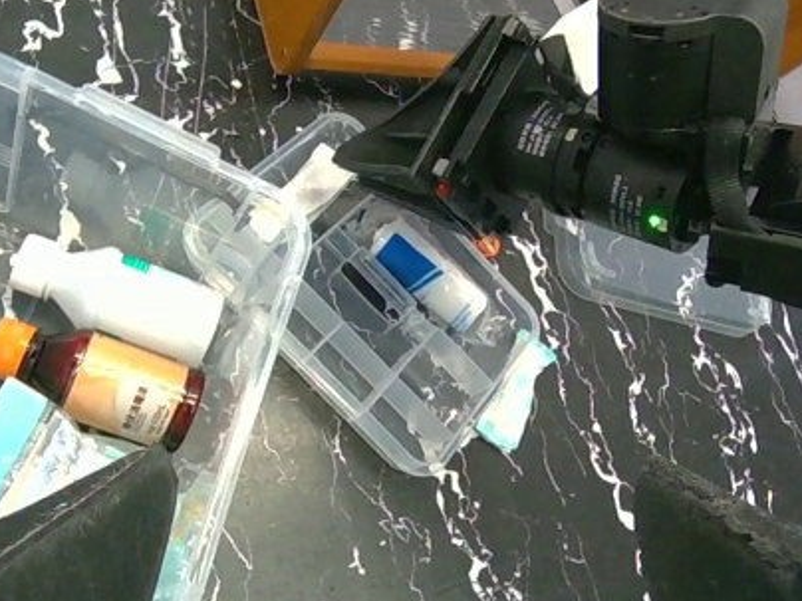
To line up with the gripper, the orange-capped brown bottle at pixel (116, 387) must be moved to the right in this image.
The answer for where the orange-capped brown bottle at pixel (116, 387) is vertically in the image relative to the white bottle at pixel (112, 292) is down.
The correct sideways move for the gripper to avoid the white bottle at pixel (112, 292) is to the right.
